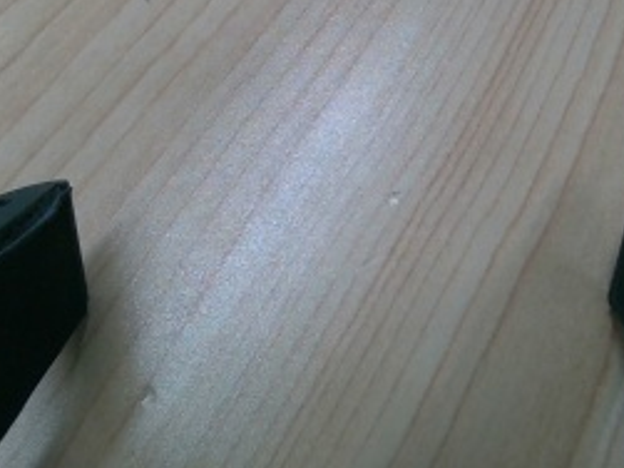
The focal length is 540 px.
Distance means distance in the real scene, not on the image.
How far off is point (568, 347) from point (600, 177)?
3.5 centimetres

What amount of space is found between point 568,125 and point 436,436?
68 mm

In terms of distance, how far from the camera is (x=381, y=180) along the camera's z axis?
0.349ft

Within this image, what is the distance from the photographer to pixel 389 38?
0.387 feet

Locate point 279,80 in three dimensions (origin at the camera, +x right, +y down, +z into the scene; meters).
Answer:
(-0.007, -0.033, 0.114)

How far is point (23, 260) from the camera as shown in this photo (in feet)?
0.230

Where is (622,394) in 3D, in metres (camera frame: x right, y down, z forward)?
(0.054, 0.028, 0.094)

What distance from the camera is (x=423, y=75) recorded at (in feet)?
0.377

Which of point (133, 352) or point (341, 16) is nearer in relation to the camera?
point (133, 352)

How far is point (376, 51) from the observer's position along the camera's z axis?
11.7 centimetres

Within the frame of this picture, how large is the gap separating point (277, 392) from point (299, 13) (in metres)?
0.081

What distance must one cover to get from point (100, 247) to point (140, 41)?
0.156 ft

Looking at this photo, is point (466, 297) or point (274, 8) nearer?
point (466, 297)

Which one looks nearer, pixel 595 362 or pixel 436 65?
pixel 595 362

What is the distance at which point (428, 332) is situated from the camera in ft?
0.318

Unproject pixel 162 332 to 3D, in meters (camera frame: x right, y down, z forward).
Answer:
(-0.026, 0.017, 0.096)

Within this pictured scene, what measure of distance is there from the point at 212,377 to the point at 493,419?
0.048 m

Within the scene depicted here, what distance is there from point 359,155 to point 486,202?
2.7 centimetres

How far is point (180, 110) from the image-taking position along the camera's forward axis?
0.364ft

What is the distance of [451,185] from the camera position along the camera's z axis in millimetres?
106

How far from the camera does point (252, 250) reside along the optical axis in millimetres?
101
